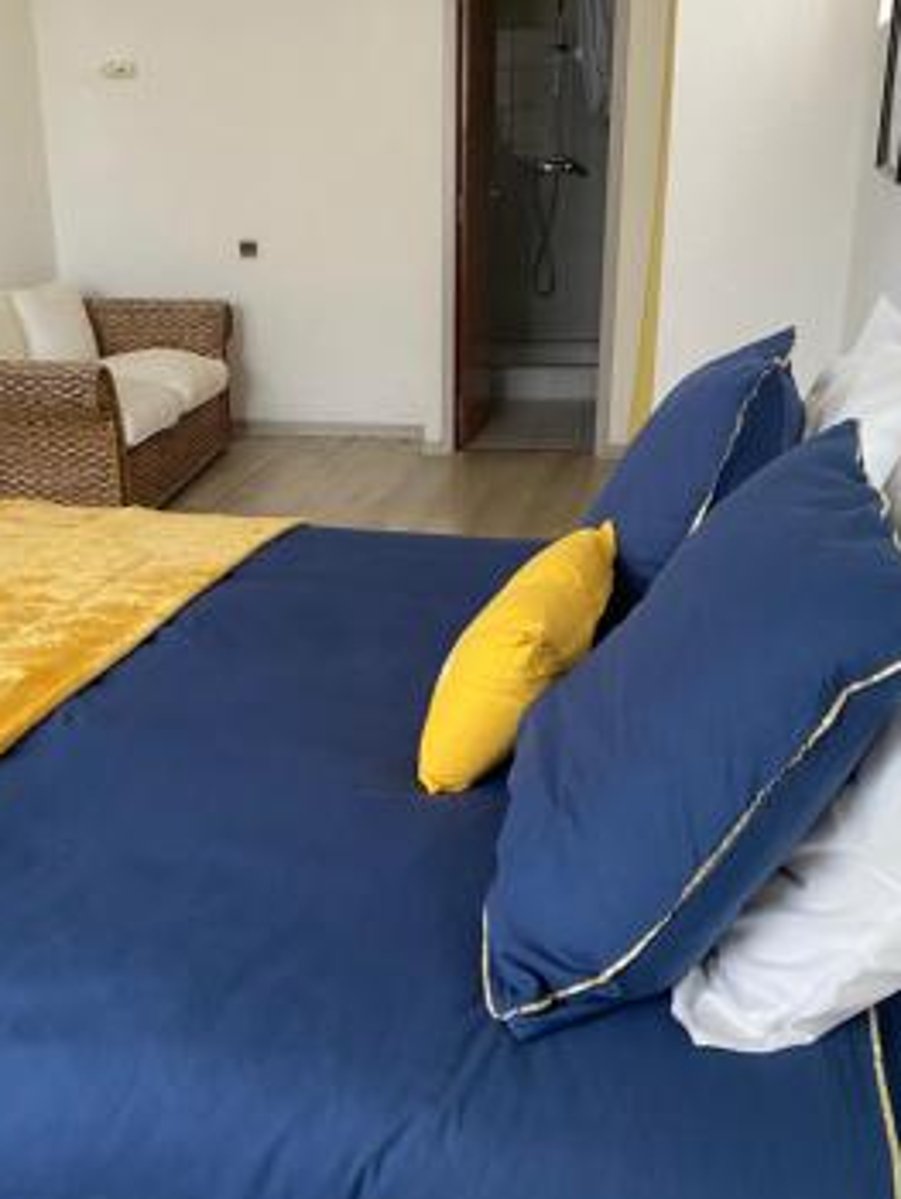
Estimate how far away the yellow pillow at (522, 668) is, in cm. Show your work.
Edge pixels: (612, 524), (417, 782)
True size: about 39.5 cm
Size in the image = sqrt((612 - 417)^2 + (782 - 524)^2) = 323 px
Focal length: about 1270 px
Distance = focal length * true size / size in the image = 1270 * 39.5 / 323 = 155.3 cm
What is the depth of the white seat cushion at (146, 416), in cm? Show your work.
Edge pixels: (133, 378), (133, 448)
True size: about 25.9 cm
Size in the image = 448 - 378 = 70 px
Distance = focal length * true size / size in the image = 1270 * 25.9 / 70 = 469.9 cm
